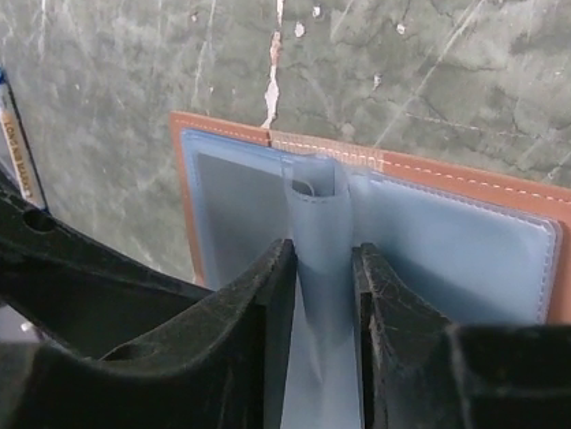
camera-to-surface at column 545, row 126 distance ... 0.103 m.
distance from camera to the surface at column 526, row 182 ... 0.109 m.
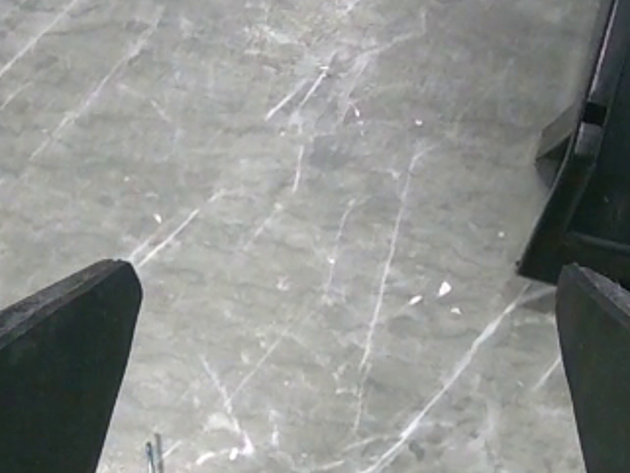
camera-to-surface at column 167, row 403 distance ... 0.335 m.
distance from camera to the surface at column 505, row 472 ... 0.319 m.
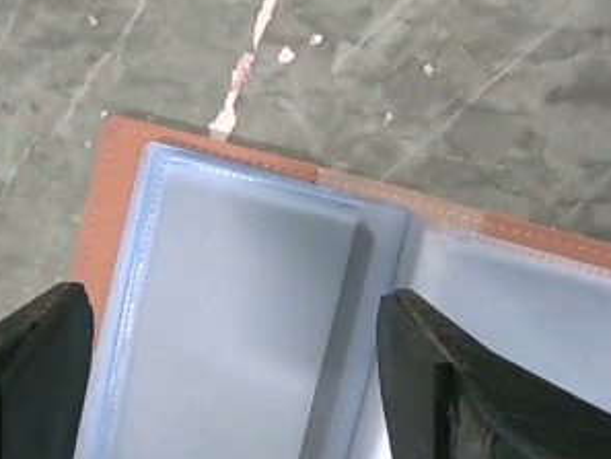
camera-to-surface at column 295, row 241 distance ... 0.204 m.
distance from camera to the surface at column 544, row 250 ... 0.197 m.
